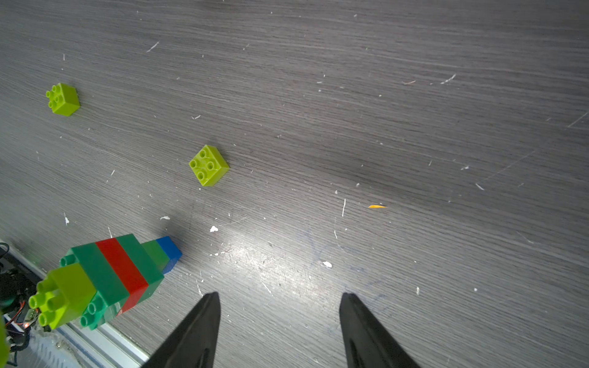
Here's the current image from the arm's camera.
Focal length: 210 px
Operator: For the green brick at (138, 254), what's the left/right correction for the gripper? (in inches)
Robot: Just about 6.2 in left.
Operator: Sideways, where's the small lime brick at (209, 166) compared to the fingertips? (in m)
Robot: Looks like 0.086 m left.
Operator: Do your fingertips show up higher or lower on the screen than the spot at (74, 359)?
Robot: In the camera image, the fingertips appear higher than the spot at (74, 359).
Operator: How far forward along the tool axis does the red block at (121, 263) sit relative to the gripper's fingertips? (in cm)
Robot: It's 8.5 cm.
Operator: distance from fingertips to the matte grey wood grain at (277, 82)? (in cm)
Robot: 20.6 cm, roughly.
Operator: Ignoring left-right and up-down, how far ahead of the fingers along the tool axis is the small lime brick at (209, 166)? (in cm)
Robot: 15.4 cm.
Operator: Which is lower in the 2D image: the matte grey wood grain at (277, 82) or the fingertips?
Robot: In the 2D image, the fingertips appear lower than the matte grey wood grain at (277, 82).
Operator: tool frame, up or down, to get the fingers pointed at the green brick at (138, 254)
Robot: The gripper should go down.
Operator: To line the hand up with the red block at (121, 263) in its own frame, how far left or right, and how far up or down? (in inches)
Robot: Go 6.3 in left and 2.6 in down.
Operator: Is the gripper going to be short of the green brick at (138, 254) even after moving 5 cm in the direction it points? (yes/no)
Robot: yes
